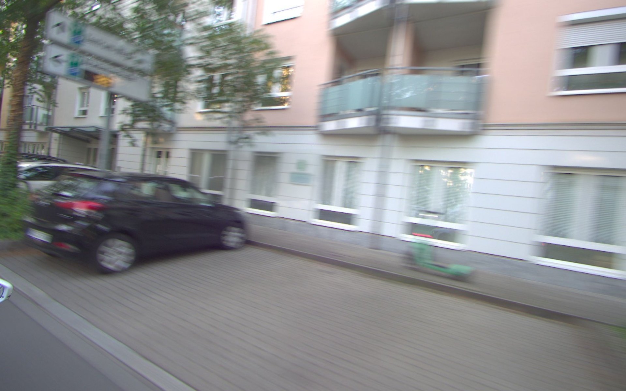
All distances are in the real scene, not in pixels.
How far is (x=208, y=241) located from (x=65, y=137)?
60.8ft

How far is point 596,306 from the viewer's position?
510 centimetres

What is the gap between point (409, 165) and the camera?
821 cm

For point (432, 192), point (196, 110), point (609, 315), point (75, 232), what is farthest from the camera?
point (196, 110)

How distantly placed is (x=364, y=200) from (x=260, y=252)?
324 cm

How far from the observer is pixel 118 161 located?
15529 millimetres

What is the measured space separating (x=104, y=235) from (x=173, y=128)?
9.75 metres

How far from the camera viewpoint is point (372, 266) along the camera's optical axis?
629 centimetres

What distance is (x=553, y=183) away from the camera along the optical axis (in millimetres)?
6855

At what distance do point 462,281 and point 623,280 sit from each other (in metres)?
3.13

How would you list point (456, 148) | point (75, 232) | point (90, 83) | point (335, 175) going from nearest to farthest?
point (75, 232), point (90, 83), point (456, 148), point (335, 175)

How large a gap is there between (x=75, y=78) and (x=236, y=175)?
19.0ft

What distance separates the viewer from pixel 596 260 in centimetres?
641

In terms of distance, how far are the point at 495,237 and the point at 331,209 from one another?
169 inches

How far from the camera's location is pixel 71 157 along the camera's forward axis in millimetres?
19442

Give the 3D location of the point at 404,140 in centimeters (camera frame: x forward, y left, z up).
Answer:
(830, -233, 159)

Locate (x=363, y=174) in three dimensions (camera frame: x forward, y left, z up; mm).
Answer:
(8872, -1346, 787)

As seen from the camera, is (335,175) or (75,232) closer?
(75,232)

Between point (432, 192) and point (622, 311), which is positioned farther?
point (432, 192)

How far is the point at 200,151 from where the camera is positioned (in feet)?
41.6

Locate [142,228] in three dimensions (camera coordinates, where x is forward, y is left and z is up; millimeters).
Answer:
(5018, 2672, -366)

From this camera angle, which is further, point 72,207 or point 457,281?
point 457,281

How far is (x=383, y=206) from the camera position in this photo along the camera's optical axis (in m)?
8.53
